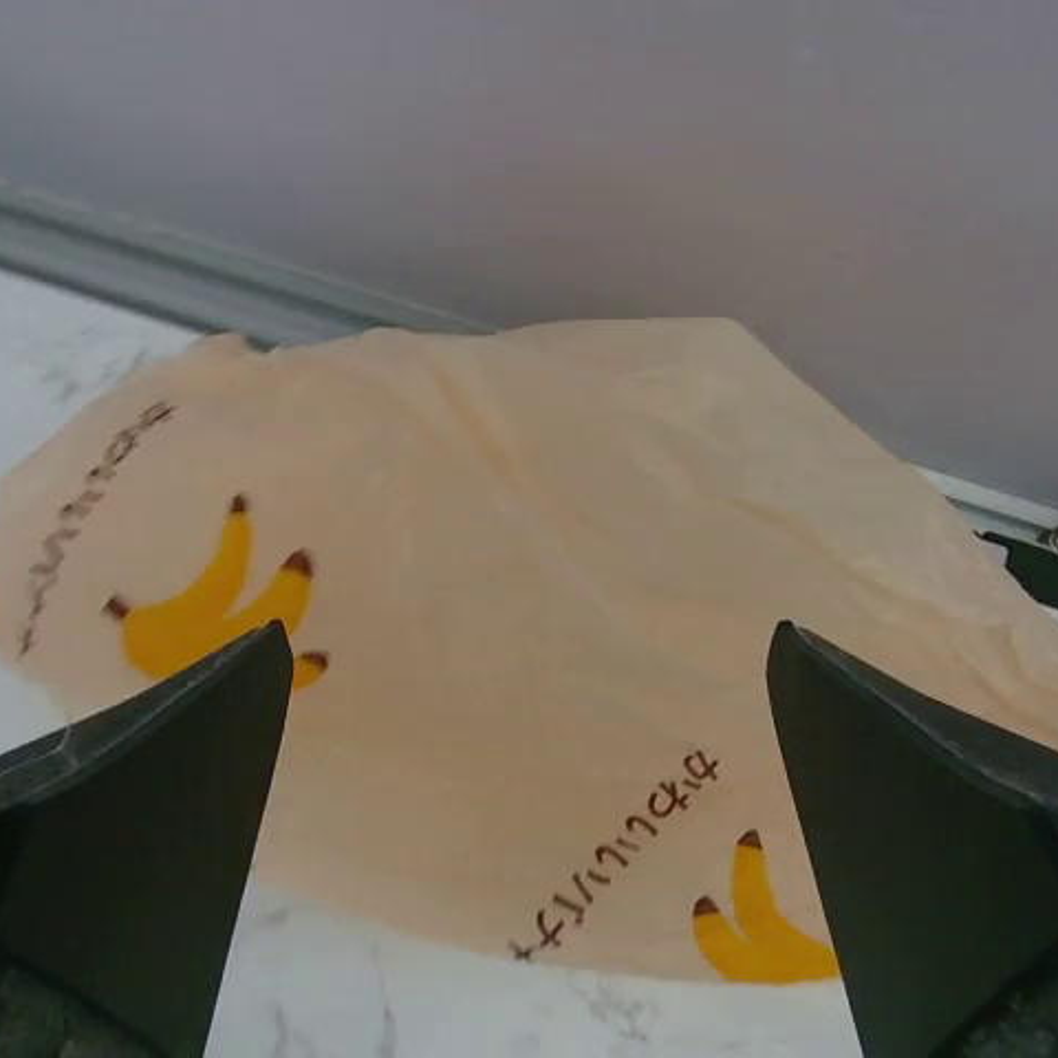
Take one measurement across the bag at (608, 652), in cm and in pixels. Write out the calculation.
Actual size ≈ 17.3 cm
Opposite edges: (608, 322), (608, 968)
Size in the image = 968 - 322 = 646 px
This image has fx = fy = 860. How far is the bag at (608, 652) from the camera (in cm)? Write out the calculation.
Depth = focal length · actual size / size in the image = 860 · 17.3 / 646 = 23.0 cm
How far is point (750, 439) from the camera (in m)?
0.211
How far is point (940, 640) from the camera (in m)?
0.220
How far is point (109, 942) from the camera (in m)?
0.088
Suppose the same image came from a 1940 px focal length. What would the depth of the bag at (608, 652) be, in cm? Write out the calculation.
Depth = focal length · actual size / size in the image = 1940 · 17.3 / 646 = 52.0 cm
